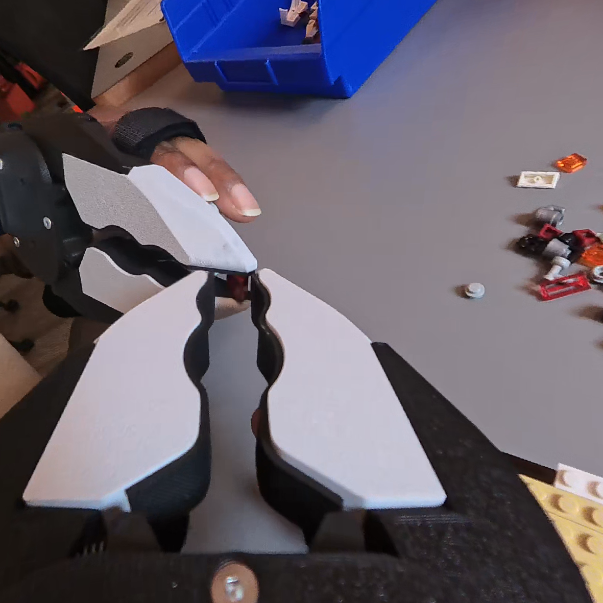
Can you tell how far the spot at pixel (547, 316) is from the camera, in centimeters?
19.8 centimeters

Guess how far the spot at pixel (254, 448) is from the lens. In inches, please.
8.3 inches

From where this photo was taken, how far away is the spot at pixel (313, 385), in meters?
0.085 meters

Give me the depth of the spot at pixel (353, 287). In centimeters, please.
24.4 centimeters

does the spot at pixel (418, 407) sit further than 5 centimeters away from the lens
Yes

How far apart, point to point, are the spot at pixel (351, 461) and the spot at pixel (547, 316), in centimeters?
15.9 centimeters

